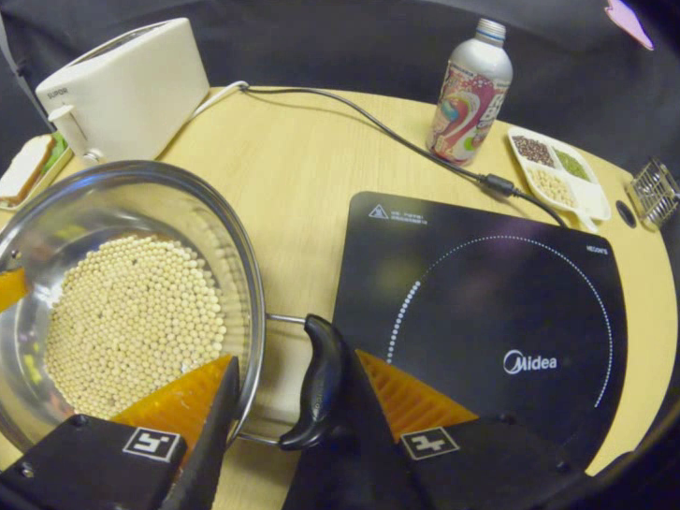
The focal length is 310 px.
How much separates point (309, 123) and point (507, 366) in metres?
0.362

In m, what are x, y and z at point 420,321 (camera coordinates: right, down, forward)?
(0.052, 0.047, 0.184)

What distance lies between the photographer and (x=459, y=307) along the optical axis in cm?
18.9

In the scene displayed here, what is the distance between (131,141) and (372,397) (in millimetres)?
327

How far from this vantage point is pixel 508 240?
0.721ft

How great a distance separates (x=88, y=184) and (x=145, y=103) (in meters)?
0.137

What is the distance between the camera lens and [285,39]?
0.382 m

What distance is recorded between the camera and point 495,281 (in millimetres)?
199

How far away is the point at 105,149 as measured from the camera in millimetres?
231

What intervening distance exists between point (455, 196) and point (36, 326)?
43.3 centimetres

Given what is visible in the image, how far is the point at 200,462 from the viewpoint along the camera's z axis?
0.192ft

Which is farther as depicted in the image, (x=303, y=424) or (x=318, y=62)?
(x=318, y=62)

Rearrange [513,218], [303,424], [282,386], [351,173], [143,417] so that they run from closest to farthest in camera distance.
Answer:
[143,417]
[303,424]
[282,386]
[513,218]
[351,173]

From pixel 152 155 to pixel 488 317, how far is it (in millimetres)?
361

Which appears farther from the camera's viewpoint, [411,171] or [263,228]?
[411,171]

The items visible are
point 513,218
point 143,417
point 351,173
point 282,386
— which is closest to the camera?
point 143,417

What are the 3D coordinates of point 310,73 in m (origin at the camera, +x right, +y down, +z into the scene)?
(-0.038, -0.367, 0.449)

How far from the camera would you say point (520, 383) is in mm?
158

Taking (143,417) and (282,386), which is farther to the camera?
(282,386)

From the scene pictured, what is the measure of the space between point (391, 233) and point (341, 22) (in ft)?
1.387

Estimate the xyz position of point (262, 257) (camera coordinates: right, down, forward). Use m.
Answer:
(-0.064, 0.003, 0.243)

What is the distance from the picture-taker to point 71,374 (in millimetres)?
144

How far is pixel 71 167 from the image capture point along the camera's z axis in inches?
10.63
